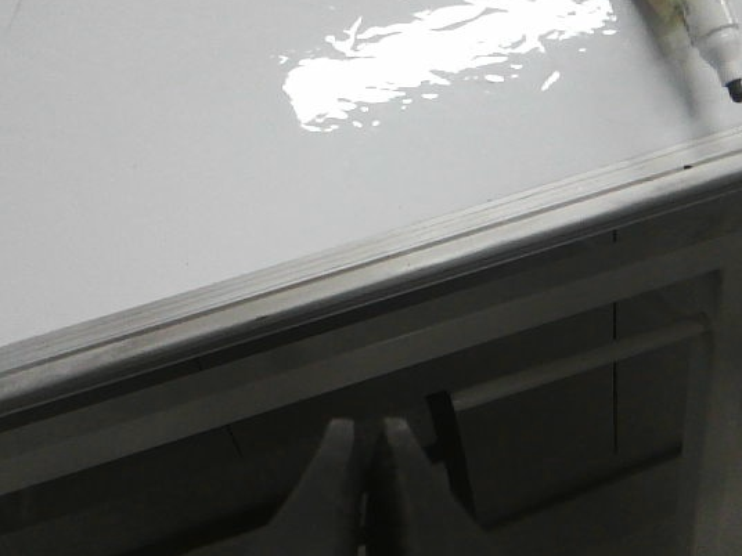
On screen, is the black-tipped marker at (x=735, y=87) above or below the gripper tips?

above

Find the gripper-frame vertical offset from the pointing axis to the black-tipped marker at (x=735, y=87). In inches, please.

1.9 inches up

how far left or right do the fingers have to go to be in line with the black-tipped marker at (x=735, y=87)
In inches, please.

5.3 inches to the right

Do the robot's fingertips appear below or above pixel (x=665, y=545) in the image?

above

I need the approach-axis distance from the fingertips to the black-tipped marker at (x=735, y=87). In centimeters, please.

15.5 centimeters

